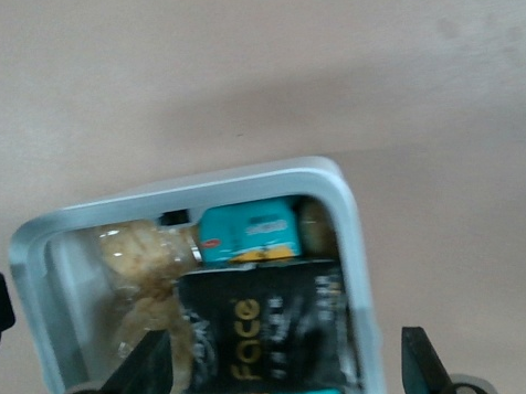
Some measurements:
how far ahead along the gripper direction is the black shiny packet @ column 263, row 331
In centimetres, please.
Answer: ~2.5 centimetres.
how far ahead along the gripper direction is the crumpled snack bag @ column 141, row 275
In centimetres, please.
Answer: ~6.0 centimetres.
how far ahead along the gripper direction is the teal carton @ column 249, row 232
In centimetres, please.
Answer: ~4.9 centimetres.
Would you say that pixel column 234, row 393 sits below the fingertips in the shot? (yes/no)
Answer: Yes.
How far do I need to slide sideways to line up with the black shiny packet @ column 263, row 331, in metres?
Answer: Left: 0.012 metres.
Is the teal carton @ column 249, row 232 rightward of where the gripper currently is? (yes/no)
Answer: No.
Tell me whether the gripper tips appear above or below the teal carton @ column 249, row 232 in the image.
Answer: Below.
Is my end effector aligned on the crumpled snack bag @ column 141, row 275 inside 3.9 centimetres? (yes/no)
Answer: No.
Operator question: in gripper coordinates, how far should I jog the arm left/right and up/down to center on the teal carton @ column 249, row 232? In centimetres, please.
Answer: Left: 2.1 centimetres, up: 3.1 centimetres.
